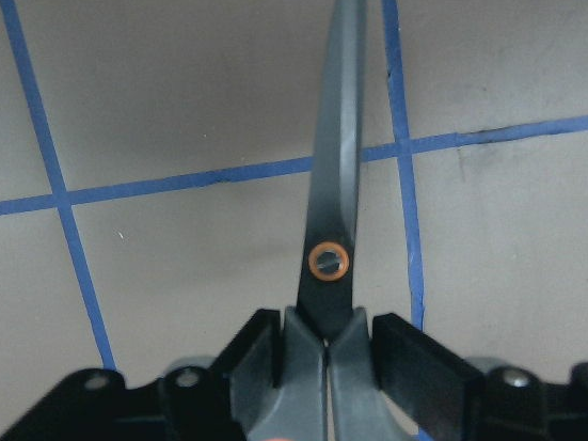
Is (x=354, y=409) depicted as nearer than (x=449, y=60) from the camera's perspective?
Yes

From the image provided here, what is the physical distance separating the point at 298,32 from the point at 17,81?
0.606ft

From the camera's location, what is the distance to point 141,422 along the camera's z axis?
9.9cm

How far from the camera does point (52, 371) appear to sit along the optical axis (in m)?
0.380

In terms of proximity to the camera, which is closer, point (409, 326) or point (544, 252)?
point (409, 326)

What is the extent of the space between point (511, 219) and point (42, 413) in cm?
33.1

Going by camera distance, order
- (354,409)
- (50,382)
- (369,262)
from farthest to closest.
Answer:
(50,382) → (369,262) → (354,409)

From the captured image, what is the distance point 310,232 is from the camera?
0.143 m

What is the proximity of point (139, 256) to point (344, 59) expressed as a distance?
25.9cm

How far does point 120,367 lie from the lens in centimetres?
38.1

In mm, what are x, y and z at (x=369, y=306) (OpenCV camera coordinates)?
(56, 64, 370)

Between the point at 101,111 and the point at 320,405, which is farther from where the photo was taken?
the point at 101,111

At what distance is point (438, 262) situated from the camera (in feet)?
1.186

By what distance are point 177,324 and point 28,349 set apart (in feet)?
0.377

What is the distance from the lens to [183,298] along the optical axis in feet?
1.199

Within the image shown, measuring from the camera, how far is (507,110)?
33.2 centimetres

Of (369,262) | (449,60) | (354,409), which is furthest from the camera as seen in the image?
(369,262)

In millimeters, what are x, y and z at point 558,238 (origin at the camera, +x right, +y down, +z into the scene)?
(190, 13, 359)

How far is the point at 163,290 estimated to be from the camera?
14.31 inches

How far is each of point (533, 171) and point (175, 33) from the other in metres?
0.257

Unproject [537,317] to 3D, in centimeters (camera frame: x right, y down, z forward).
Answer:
(18.2, 7.3, 37.6)

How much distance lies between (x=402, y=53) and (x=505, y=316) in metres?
0.207

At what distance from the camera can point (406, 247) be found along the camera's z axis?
35.8cm
